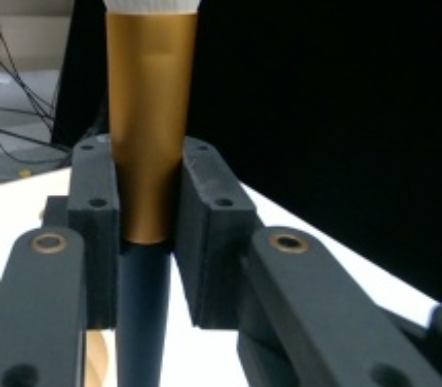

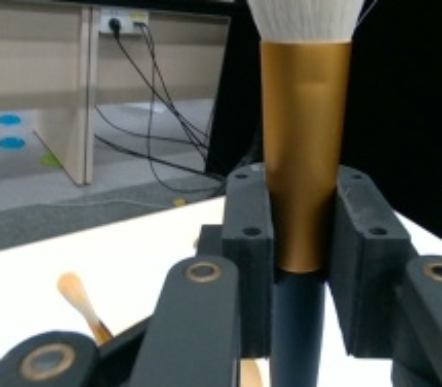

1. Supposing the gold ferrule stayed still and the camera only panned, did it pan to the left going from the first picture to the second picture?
yes
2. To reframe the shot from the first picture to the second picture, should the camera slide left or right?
left
